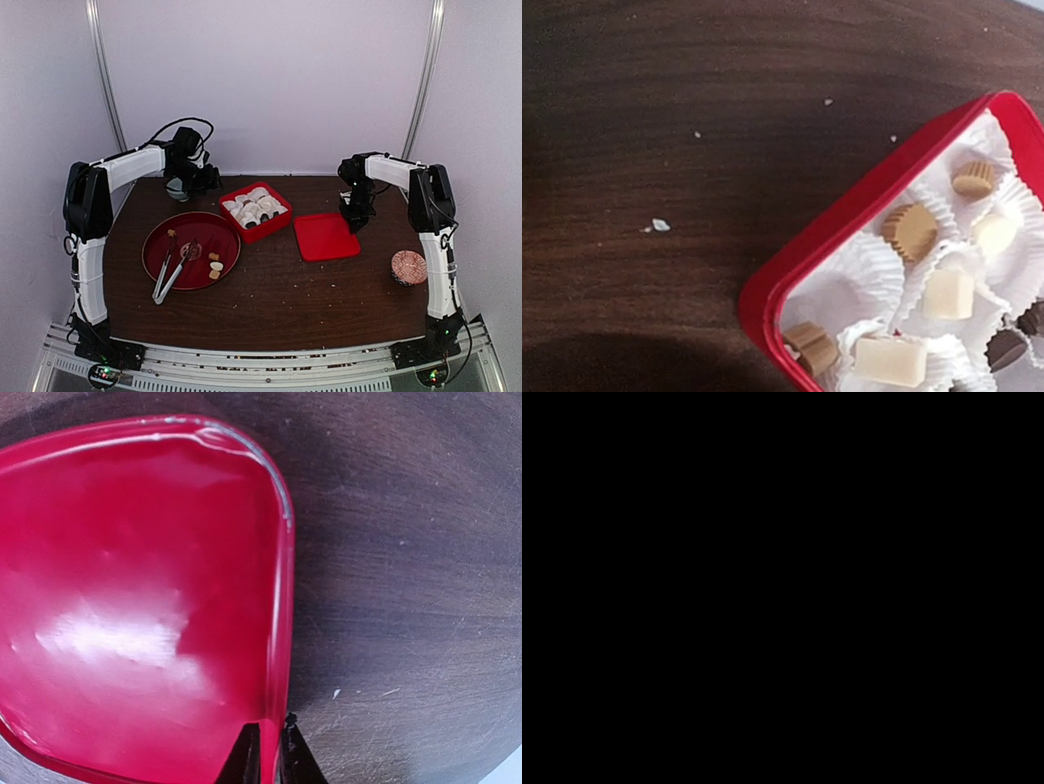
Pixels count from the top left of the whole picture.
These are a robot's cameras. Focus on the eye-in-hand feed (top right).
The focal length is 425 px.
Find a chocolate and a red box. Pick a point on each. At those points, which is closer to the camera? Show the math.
Chocolate: at (912, 231), depth ≈ 21.5 cm
Red box: at (789, 286), depth ≈ 15.0 cm
Compare the depths: 15.0 < 21.5
Closer: red box
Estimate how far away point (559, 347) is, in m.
0.167
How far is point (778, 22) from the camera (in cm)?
21.8
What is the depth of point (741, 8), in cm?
21.0
